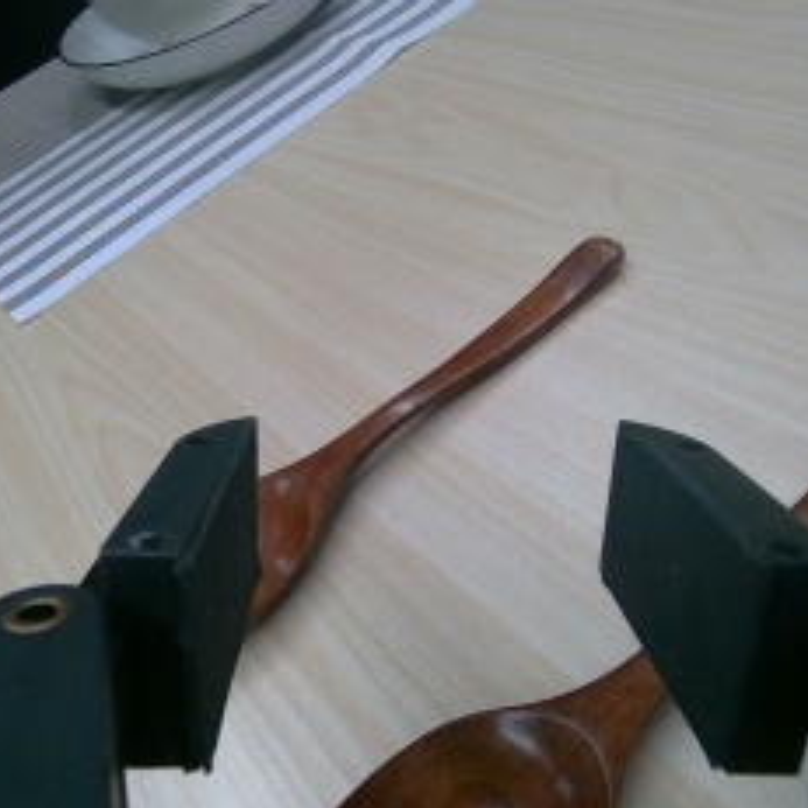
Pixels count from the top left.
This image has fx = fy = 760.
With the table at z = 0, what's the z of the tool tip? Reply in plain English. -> The tips are 72mm up.
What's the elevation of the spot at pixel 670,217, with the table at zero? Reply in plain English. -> Its height is 0mm.
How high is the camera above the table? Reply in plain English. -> The camera is at 159mm.
